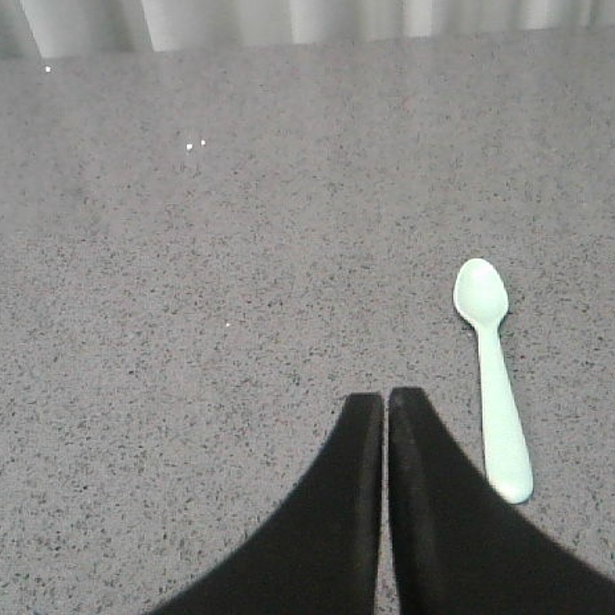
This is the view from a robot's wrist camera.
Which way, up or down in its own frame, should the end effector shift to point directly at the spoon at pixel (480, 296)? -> down
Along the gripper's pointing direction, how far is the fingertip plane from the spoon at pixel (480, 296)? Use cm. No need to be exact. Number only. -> 27
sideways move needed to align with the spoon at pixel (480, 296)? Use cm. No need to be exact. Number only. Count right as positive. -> 7
